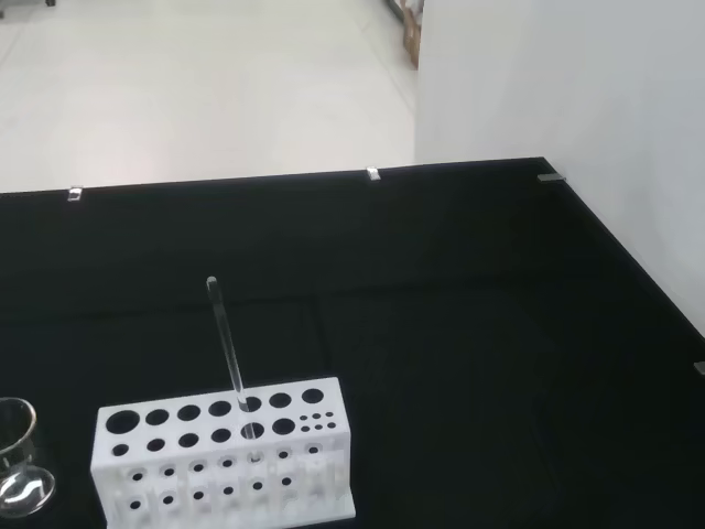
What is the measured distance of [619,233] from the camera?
106.0 centimetres

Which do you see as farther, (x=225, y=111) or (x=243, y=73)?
(x=243, y=73)

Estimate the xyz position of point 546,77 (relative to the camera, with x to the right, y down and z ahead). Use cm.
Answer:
(34.4, -33.8, 122.0)

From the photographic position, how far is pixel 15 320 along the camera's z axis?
2.804ft

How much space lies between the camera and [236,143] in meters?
2.77

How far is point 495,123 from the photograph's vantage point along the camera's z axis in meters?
1.45

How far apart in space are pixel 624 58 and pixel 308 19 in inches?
131.97

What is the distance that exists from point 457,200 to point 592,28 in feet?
1.11

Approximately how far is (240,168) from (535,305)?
188.3 cm

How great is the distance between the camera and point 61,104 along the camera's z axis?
2.98 metres

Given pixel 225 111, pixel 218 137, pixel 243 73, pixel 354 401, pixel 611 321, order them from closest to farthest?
1. pixel 354 401
2. pixel 611 321
3. pixel 218 137
4. pixel 225 111
5. pixel 243 73

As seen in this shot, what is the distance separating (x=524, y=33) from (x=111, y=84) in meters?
2.43

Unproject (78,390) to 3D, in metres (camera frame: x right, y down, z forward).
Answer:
(-0.312, 0.142, 0.765)

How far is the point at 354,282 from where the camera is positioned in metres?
0.94

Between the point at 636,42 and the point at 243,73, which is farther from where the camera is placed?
the point at 243,73

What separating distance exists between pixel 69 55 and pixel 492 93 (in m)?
2.73

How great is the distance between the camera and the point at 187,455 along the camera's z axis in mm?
597

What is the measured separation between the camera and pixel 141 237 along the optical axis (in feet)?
3.31

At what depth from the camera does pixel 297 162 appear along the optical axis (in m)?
2.67

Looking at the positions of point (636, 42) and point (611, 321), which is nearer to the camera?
point (611, 321)

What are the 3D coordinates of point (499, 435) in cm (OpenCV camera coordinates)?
(15.6, 18.6, 73.4)

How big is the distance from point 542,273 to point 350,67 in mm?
2728

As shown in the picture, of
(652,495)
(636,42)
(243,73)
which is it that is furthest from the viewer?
(243,73)
